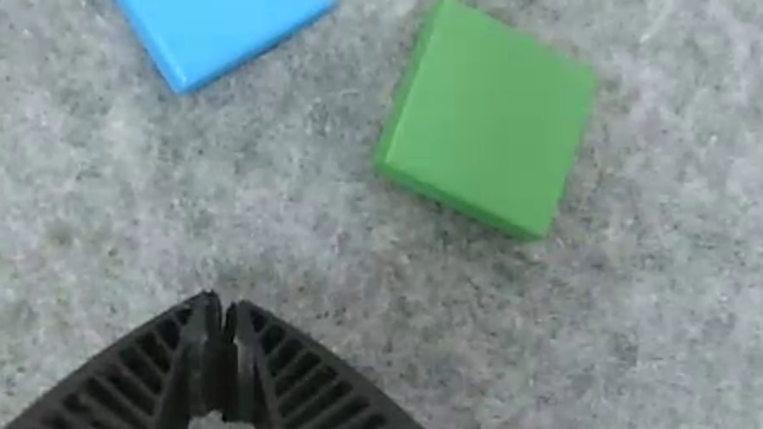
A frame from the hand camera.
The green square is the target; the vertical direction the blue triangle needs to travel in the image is down.
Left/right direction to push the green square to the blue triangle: left.
